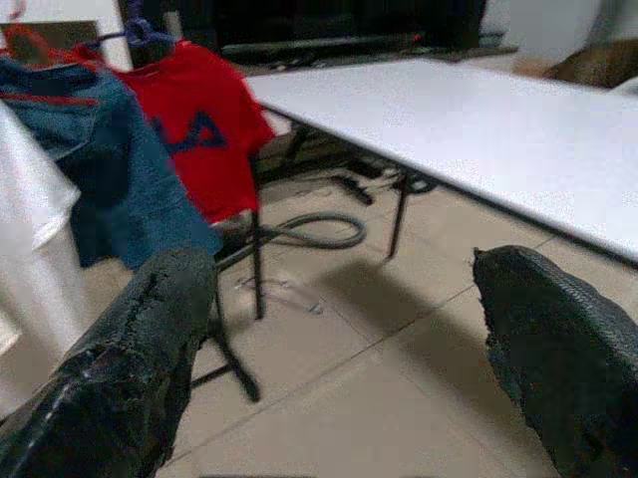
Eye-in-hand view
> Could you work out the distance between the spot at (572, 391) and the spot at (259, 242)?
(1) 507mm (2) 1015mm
(2)
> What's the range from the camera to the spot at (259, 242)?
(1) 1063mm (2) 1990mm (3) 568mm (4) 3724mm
(1)
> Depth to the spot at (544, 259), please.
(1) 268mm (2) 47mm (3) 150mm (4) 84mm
(4)
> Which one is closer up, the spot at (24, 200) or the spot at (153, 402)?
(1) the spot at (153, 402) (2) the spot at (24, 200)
(1)
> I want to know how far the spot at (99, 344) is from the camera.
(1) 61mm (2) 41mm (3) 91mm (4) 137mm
(1)
